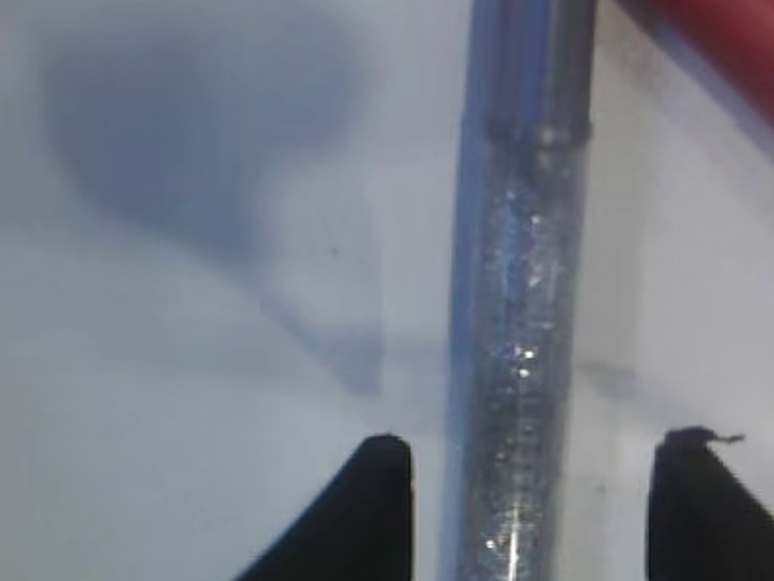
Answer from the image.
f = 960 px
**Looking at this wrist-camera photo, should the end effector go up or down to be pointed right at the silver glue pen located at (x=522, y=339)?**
Up

